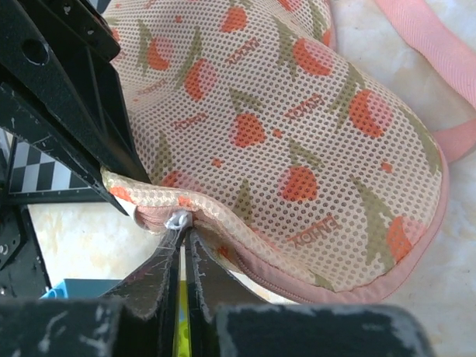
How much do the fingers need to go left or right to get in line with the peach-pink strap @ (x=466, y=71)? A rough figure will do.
16 cm to the right
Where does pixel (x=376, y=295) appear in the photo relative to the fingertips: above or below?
below
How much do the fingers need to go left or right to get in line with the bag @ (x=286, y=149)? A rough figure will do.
5 cm to the right
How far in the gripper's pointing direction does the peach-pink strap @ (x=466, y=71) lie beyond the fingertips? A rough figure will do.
about 9 cm
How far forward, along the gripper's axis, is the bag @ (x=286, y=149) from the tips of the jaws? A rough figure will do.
about 4 cm
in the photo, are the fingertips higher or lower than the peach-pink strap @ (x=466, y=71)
lower
